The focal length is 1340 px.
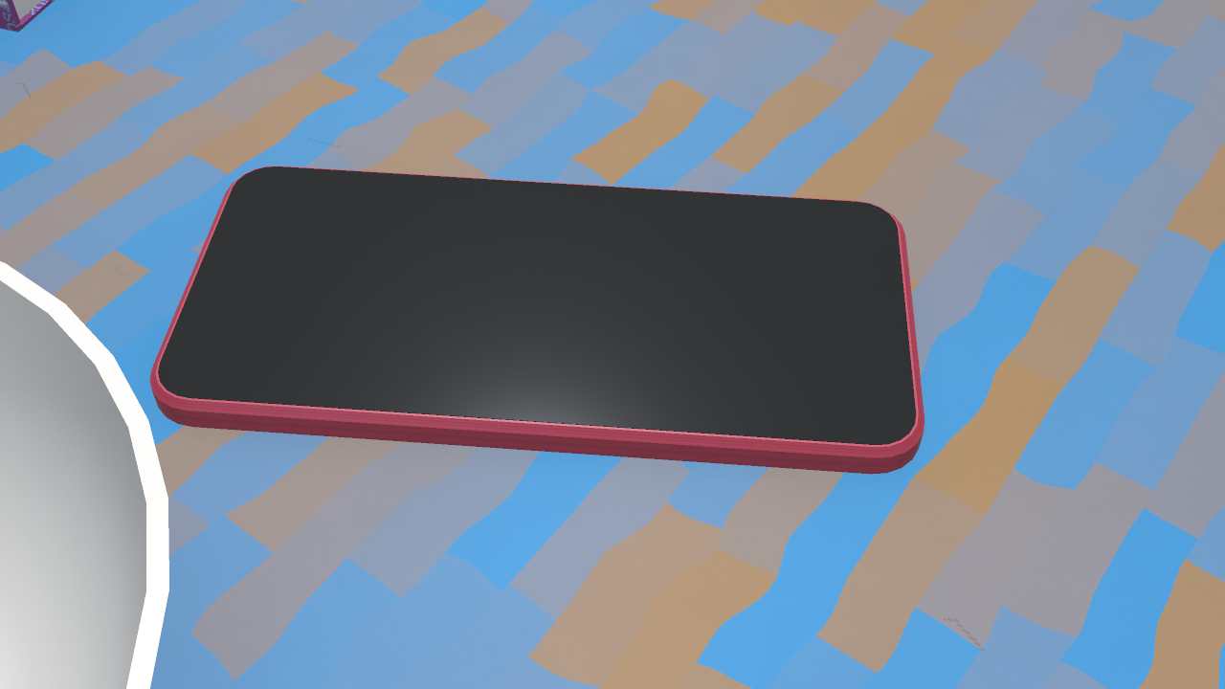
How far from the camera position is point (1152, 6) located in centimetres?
37.6

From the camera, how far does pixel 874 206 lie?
30.4 centimetres

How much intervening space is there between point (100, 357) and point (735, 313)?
12.8 centimetres

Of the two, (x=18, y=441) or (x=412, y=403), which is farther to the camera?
(x=412, y=403)

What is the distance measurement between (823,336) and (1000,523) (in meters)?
0.052

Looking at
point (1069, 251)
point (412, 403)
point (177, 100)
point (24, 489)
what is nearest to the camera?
point (24, 489)

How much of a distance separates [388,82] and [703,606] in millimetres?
173

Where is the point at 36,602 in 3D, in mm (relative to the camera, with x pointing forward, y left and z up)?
(220, 95, -42)

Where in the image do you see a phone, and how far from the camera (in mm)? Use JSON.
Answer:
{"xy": [550, 321], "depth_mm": 278}

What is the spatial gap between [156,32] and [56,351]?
0.173 meters

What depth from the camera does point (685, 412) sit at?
0.262 metres

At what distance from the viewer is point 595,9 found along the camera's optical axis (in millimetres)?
371

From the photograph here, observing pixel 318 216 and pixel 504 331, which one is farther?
pixel 318 216

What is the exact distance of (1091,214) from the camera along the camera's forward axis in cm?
31.5

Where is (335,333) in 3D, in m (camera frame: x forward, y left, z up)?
(0.275, 0.057, 0.002)

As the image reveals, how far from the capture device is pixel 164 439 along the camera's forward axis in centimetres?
26.6

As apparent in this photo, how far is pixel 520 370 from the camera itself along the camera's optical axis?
10.57 inches

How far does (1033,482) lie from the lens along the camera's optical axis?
261mm
